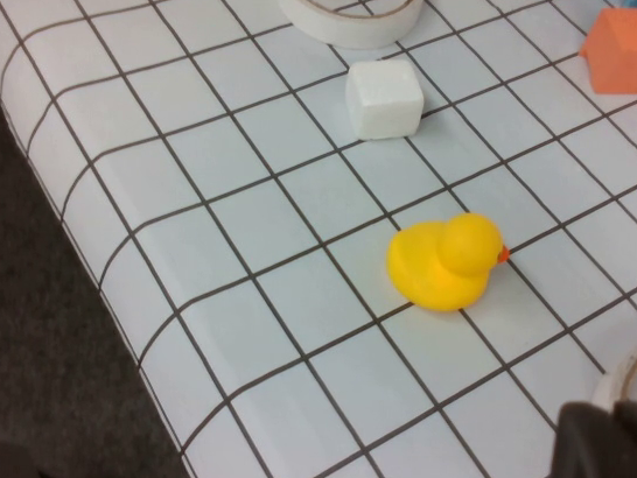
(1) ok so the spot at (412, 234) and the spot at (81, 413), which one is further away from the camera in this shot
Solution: the spot at (81, 413)
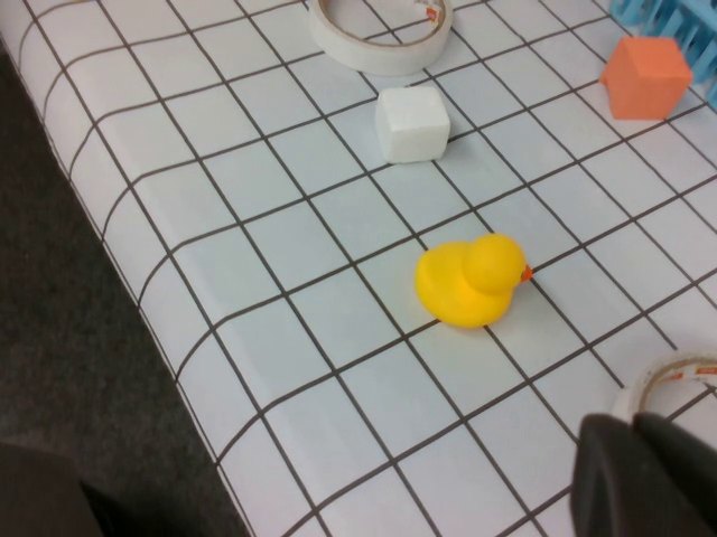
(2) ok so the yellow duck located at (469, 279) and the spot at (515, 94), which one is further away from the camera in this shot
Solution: the spot at (515, 94)
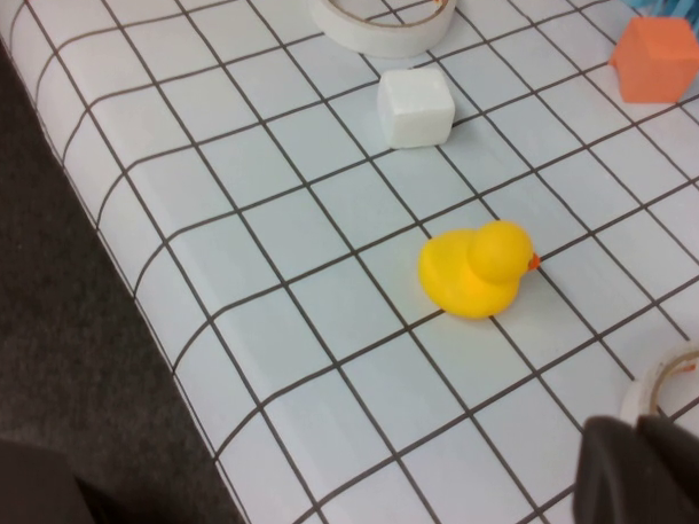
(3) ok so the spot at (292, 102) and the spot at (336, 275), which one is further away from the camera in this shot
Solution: the spot at (292, 102)
